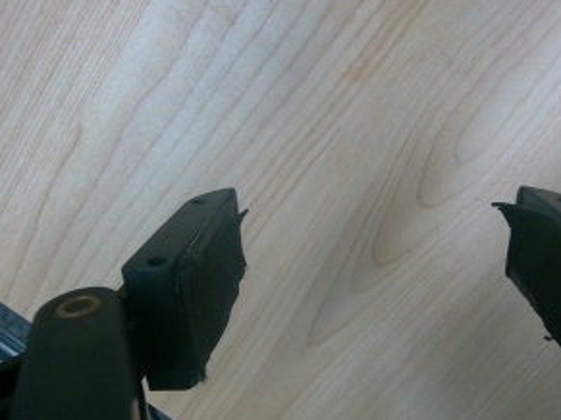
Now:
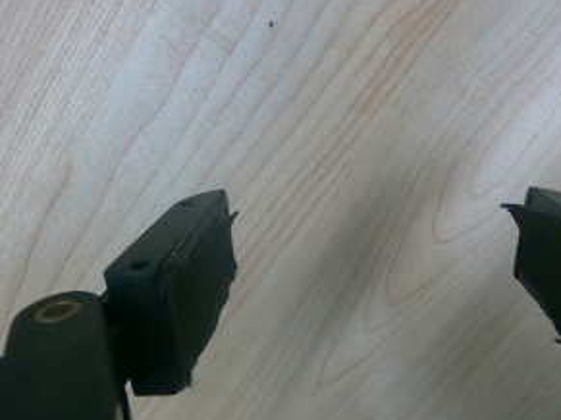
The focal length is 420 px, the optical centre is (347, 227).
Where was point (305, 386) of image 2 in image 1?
[296, 344]
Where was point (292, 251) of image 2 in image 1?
[285, 212]
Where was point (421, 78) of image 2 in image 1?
[409, 49]
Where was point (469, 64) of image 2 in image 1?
[455, 37]
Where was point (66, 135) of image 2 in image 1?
[78, 98]
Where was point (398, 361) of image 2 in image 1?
[384, 322]
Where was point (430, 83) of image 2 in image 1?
[418, 54]
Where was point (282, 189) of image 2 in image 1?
[278, 153]
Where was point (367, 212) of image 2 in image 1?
[357, 176]
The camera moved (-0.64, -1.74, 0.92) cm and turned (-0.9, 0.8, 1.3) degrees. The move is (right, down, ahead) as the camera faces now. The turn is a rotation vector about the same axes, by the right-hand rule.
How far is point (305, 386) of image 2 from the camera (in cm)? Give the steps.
Same point in image 1: (296, 344)
Lens distortion: small
Corrected for the turn = (296, 344) rotated by (0.9, -0.8, -1.3) degrees = (293, 338)
Disparity in y = 338 − 386 = -48 px
Pixels from centre = 338 − 227 = 111 px
Depth = (focal length × move down − pixels from centre × move ahead) / disparity = (420 × (-1.74) − 111 × 0.92) / (-48) = (-730.8 − 102.12) / (-48) = -832.92 / (-48) = 17.4 cm
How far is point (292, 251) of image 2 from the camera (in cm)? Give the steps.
Same point in image 1: (285, 212)
Lens distortion: small
Corrected for the turn = (285, 212) rotated by (0.9, -0.8, -1.3) degrees = (279, 207)
Disparity in y = 207 − 251 = -44 px
Pixels from centre = 207 − 227 = -20 px
Depth = (focal length × move down − pixels from centre × move ahead) / disparity = (420 × (-1.74) − (-20) × 0.92) / (-44) = (-730.8 − (-18.4)) / (-44) = -712.4 / (-44) = 16.2 cm
